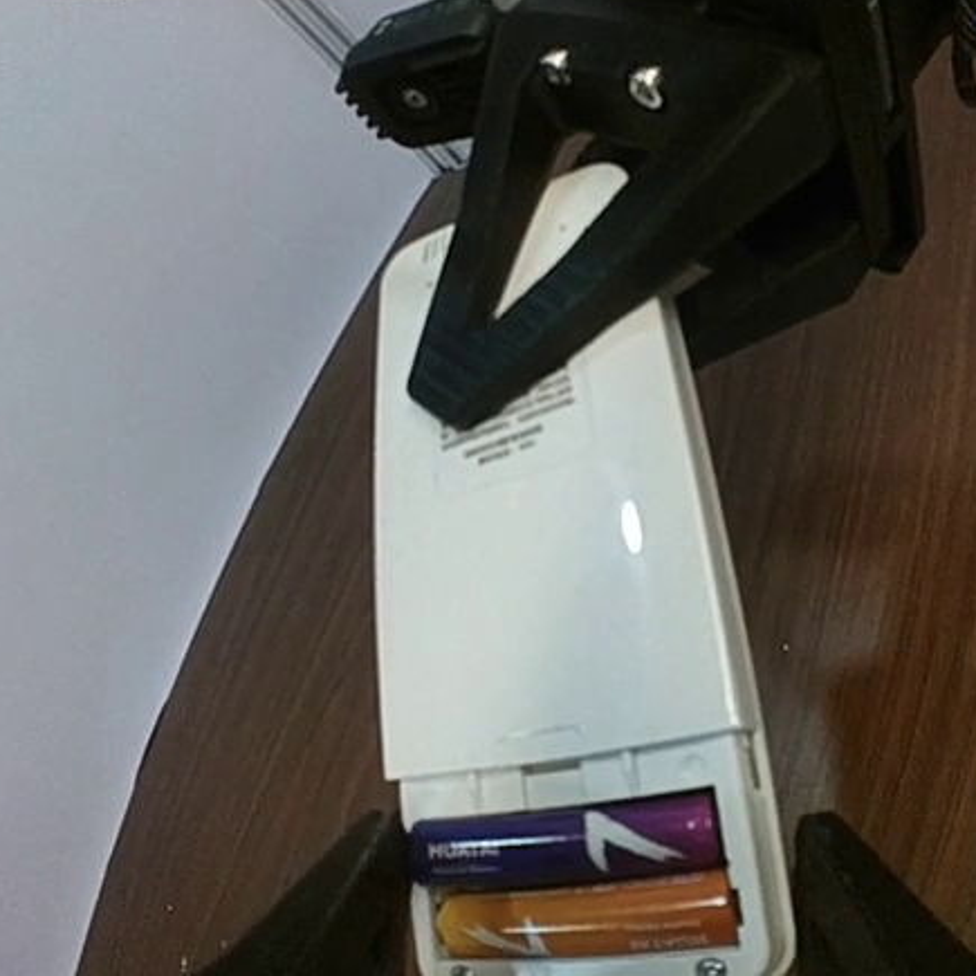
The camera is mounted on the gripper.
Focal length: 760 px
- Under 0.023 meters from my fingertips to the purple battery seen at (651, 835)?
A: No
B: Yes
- B
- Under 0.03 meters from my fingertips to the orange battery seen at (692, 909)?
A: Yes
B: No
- A
